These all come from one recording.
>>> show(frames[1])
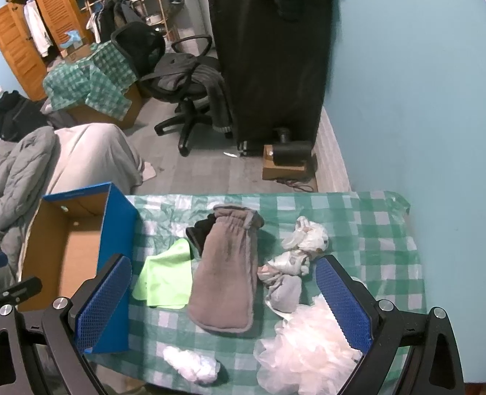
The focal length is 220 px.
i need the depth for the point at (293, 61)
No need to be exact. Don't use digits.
eight hundred twenty-five millimetres
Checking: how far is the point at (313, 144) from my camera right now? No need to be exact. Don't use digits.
one thousand two hundred seventy millimetres
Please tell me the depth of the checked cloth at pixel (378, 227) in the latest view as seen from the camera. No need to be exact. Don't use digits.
three hundred ninety-five millimetres
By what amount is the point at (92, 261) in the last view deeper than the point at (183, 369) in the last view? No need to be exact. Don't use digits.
one hundred thirty-nine millimetres
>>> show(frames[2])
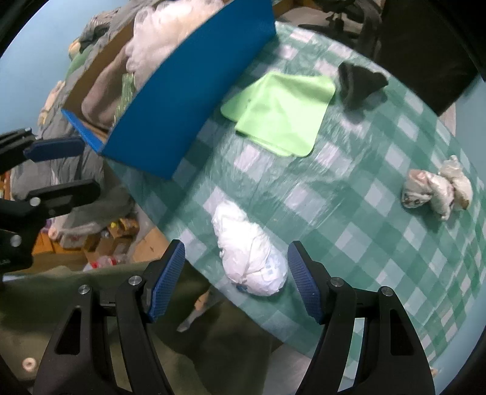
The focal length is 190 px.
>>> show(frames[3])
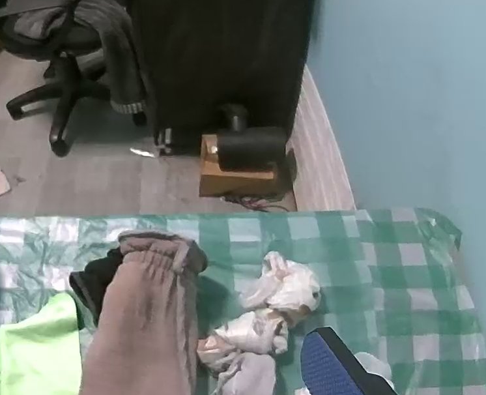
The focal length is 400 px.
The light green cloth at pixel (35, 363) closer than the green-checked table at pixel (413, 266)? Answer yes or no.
yes
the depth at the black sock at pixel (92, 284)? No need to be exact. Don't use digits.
three hundred fifty-eight millimetres
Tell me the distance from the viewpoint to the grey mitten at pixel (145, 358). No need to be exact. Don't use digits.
three hundred twenty-two millimetres
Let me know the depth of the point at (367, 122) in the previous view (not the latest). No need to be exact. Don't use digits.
one hundred seventy-five millimetres
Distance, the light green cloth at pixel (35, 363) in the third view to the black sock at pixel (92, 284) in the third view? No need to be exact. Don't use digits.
one hundred three millimetres
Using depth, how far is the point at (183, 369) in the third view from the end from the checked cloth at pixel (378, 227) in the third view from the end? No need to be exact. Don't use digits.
four hundred thirty-five millimetres
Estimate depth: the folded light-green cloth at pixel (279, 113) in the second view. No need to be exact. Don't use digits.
two hundred two millimetres
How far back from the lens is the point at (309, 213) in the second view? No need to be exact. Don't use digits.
one hundred eighty-one millimetres
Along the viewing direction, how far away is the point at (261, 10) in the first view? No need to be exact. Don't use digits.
six hundred twenty-seven millimetres
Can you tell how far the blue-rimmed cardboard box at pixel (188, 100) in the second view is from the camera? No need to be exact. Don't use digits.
one hundred seventy-four millimetres
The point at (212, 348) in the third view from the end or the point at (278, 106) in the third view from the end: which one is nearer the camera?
the point at (212, 348) in the third view from the end
